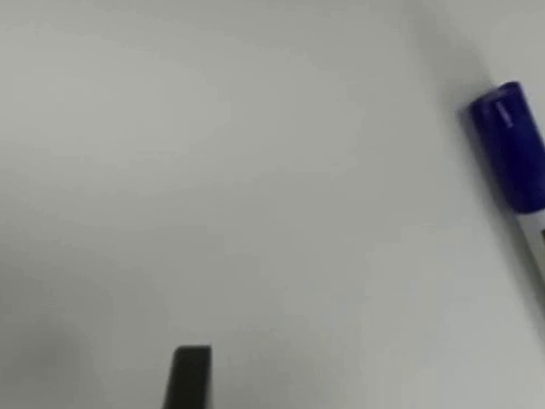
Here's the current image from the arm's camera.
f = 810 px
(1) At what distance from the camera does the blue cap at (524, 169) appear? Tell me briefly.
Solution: The camera is separated from the blue cap at (524, 169) by 24.5 centimeters.
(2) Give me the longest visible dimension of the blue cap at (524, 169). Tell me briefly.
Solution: At full length, the blue cap at (524, 169) measures close to 4.0 centimeters.
